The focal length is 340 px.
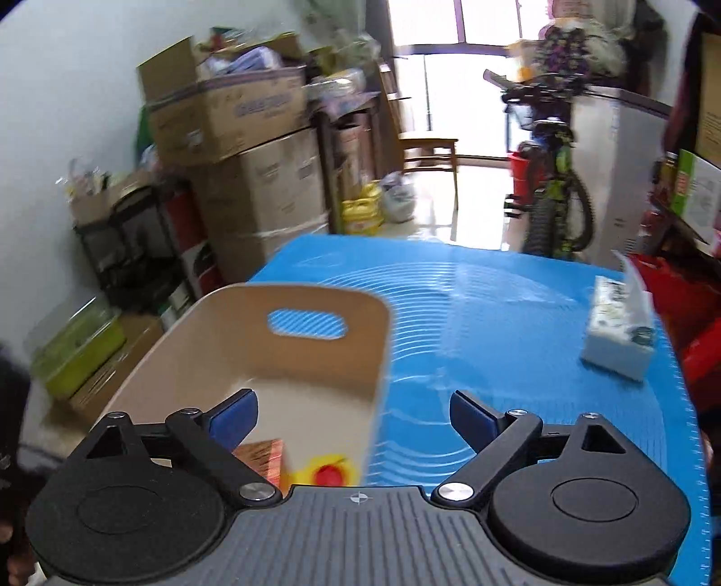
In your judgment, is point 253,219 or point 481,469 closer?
point 481,469

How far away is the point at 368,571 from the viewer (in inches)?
1.55

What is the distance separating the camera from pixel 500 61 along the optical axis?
2.070 m

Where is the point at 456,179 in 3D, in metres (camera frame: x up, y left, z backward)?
(0.806, -0.559, -1.795)

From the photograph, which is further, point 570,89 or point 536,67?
point 536,67

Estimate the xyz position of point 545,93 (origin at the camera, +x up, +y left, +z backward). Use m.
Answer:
(0.844, -0.692, -0.915)

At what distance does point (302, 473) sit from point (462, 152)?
3.136 meters

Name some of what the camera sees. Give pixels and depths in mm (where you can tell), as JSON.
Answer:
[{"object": "bicycle", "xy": [554, 194]}, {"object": "floral box", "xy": [262, 455]}, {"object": "tissue pack", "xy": [620, 334], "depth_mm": 299}]

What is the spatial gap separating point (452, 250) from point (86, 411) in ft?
3.220

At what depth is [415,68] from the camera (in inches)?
91.90

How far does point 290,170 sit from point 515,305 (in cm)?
86.8

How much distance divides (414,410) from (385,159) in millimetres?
1892

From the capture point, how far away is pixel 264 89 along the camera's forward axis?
807mm

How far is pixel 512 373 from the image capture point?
1.153ft

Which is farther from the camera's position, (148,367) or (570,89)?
(570,89)

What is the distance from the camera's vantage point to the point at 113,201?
72.6 cm

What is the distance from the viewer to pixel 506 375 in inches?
13.76

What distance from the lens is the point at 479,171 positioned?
2.536 meters
